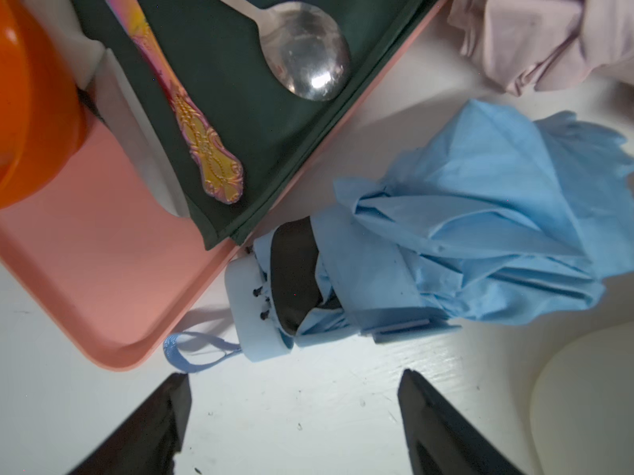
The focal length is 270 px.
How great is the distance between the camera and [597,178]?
0.094 m

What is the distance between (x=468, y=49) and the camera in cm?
11.7

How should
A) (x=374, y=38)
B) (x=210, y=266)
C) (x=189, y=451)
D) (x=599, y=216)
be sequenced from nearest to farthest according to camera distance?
(x=599, y=216), (x=374, y=38), (x=210, y=266), (x=189, y=451)

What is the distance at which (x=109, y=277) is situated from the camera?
17.1 centimetres

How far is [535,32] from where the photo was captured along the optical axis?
10.3 cm

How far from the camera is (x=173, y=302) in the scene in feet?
0.555

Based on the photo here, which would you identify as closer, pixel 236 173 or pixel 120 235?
pixel 236 173

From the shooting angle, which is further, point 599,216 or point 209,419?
point 209,419

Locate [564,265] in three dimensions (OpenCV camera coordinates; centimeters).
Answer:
(7.9, 0.8, 9.3)

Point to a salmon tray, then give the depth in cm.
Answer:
[83,267], 17.2 cm

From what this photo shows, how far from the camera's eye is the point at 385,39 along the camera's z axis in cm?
13.4

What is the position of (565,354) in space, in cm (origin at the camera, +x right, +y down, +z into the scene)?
(12.4, 5.5, 14.6)

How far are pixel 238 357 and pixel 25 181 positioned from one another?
0.145m

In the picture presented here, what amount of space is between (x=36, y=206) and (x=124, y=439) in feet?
0.646

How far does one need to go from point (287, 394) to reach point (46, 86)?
19.9cm

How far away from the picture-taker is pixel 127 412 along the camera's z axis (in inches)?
7.31

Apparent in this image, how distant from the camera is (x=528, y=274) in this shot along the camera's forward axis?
9.5 centimetres

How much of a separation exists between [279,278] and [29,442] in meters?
0.269
